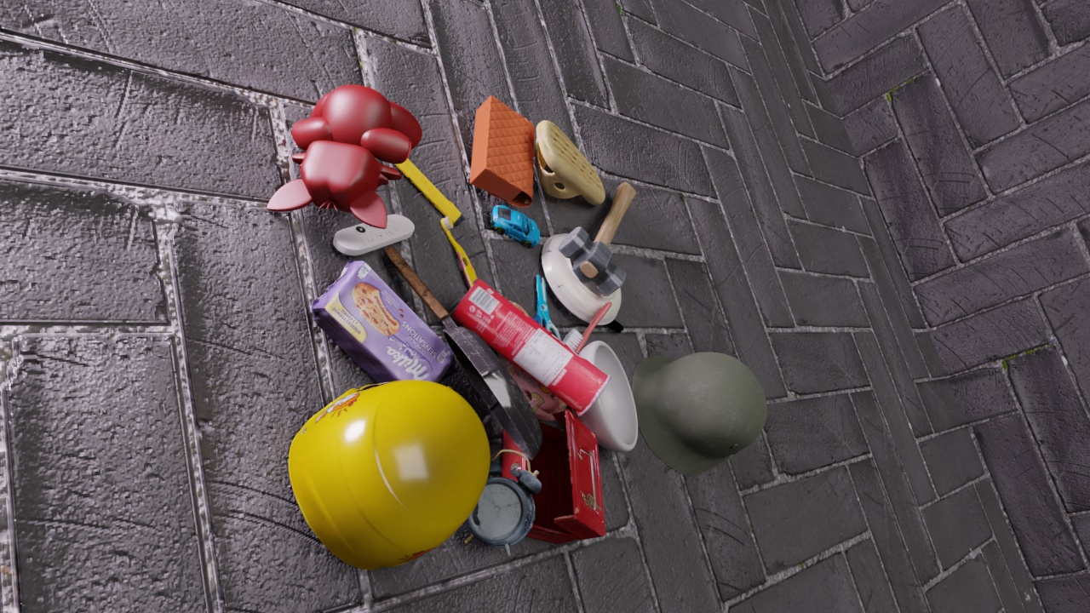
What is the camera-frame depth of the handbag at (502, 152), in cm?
131.0
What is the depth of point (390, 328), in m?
0.97
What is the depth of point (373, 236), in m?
1.06
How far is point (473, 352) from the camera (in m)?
1.01
